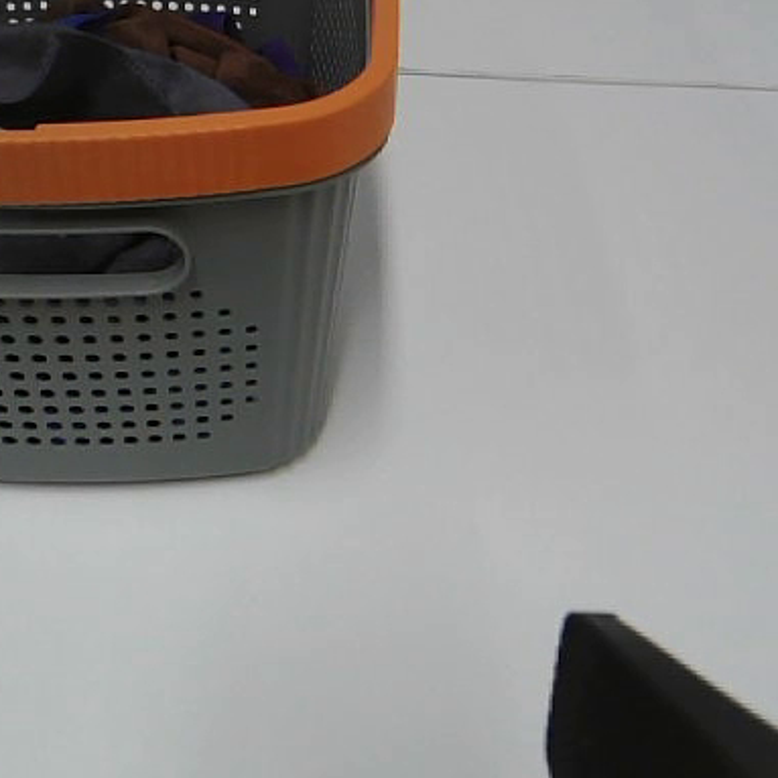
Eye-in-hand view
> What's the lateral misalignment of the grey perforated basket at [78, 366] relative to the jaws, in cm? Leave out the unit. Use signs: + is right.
-6.6
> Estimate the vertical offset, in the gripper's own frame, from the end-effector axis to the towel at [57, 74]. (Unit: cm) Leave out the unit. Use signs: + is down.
-5.8
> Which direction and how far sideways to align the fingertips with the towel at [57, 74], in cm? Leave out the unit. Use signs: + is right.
-9.2
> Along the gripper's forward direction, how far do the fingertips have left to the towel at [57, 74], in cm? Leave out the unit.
42.4
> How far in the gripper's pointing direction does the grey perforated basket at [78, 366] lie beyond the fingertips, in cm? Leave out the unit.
26.9
